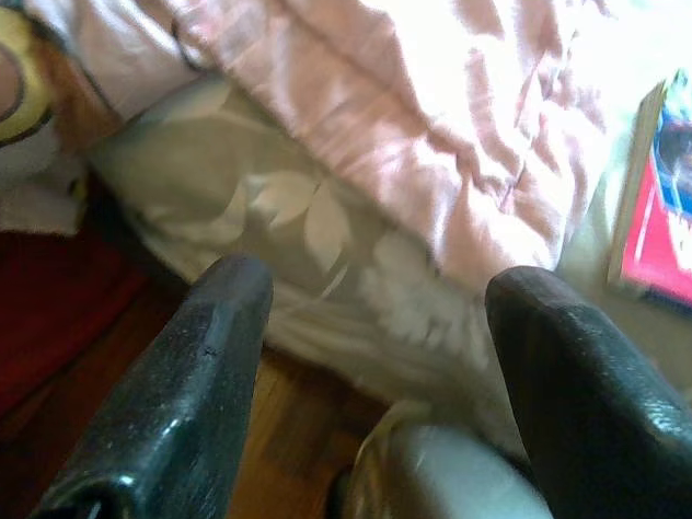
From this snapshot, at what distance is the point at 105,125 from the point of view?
0.260 metres

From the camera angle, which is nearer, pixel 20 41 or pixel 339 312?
pixel 20 41

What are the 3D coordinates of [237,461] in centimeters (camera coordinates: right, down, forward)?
(-1.9, 3.5, 7.5)

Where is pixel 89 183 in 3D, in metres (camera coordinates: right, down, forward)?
(-0.194, -0.057, 0.332)

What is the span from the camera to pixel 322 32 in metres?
0.238

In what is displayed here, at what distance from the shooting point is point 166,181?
28.6 cm

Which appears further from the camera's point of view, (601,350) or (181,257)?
(181,257)

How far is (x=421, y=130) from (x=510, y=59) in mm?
73

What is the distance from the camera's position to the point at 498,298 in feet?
0.319

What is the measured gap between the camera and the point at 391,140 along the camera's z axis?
23.0 cm

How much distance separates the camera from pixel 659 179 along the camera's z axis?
0.795ft

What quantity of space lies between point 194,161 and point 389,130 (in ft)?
0.403

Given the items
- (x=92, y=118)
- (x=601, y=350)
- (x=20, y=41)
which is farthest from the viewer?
(x=92, y=118)

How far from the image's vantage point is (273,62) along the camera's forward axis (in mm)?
243

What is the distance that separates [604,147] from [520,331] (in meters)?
0.205

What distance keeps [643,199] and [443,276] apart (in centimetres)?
11.7

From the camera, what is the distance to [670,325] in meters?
0.242

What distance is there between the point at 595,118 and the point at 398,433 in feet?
0.749

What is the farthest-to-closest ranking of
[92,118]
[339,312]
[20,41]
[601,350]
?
1. [339,312]
2. [92,118]
3. [20,41]
4. [601,350]

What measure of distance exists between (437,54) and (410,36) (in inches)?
0.71

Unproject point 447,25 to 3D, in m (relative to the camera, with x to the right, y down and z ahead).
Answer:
(0.056, -0.129, 0.243)

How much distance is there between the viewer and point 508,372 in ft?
0.303

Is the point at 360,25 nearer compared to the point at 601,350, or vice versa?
the point at 601,350
